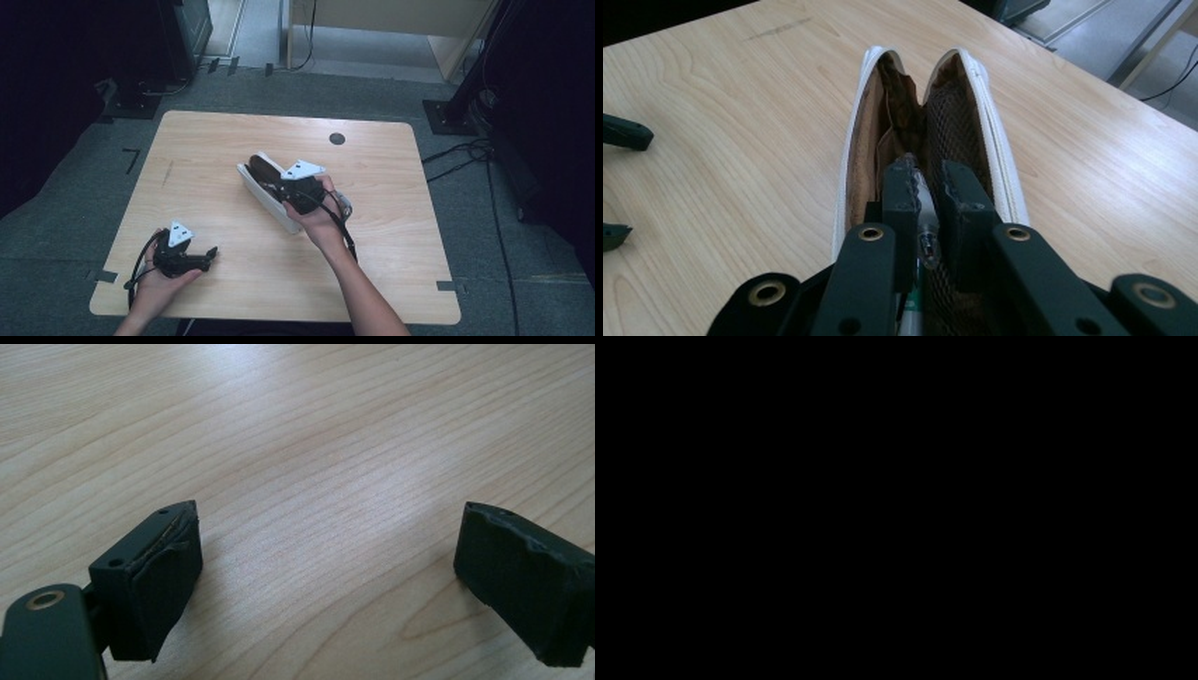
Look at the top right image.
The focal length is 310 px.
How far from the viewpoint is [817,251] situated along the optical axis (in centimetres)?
21.4

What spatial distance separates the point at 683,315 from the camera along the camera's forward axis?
18.5 cm

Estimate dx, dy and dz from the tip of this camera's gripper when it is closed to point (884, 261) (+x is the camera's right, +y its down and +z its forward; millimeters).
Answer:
(-12, 12, -51)

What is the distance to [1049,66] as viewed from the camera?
1.200 ft

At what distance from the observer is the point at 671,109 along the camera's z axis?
279 mm

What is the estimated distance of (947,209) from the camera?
8.6 centimetres

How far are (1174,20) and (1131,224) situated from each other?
4.769 feet

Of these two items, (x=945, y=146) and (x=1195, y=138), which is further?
(x=1195, y=138)

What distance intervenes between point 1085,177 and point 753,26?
15.68 inches

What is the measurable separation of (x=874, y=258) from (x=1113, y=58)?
6.341ft

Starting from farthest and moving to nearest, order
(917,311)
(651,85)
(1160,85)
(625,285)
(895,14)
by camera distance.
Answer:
(1160,85)
(895,14)
(651,85)
(625,285)
(917,311)

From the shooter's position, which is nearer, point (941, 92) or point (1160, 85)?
point (941, 92)

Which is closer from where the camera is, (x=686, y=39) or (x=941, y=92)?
(x=941, y=92)

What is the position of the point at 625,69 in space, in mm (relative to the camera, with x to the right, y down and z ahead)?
(-278, -100, 306)

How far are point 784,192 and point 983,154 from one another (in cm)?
16.8

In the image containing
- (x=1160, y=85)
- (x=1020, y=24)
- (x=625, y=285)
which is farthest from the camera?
(x=1020, y=24)

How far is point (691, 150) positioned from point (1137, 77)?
67.96 inches

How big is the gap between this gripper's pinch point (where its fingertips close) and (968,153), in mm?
58

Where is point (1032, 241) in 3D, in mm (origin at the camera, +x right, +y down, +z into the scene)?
(30, 17, 69)

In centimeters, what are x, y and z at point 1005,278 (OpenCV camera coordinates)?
(2.2, 2.3, 6.4)

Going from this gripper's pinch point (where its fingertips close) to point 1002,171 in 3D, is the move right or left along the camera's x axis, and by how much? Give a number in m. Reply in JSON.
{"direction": "right", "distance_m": 0.032}

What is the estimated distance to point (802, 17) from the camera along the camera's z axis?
384 mm

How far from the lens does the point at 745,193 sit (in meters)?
0.236

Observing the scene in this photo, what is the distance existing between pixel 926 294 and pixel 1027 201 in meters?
0.141

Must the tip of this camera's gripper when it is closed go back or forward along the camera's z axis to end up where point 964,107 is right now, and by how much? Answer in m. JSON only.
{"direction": "forward", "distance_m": 0.070}

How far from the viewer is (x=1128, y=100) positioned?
0.341 m

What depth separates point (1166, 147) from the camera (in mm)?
301
